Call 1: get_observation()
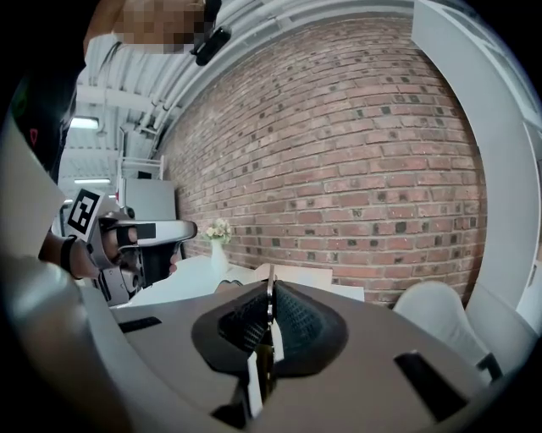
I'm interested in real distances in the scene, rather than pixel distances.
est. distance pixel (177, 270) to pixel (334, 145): 116.7 cm
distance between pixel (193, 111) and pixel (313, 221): 177.6 cm
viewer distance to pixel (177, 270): 73.1 cm
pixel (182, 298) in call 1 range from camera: 44.1 cm
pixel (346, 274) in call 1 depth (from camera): 48.4 cm
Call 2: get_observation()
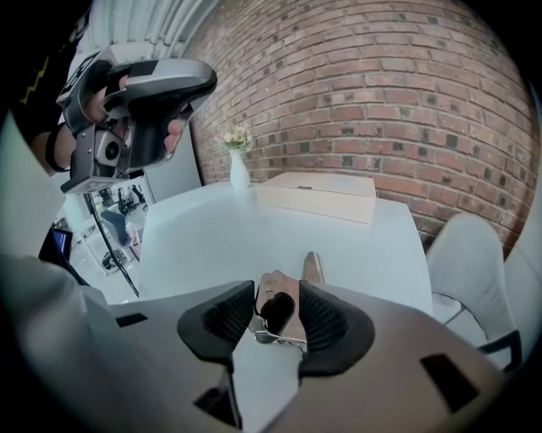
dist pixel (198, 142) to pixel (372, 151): 149.2 cm
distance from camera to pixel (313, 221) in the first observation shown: 54.6 cm
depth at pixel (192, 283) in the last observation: 17.0 cm
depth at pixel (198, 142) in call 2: 113.6 cm
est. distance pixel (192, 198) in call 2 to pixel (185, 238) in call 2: 48.0 cm
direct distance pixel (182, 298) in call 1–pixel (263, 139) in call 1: 88.7 cm
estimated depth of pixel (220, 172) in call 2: 104.8 cm
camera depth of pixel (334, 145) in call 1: 46.9 cm
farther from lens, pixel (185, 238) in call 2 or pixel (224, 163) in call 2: Pixel (224, 163) in call 2
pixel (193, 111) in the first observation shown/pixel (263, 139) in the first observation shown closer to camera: Pixel (263, 139) in the first observation shown
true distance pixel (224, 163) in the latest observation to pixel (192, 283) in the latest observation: 98.9 cm
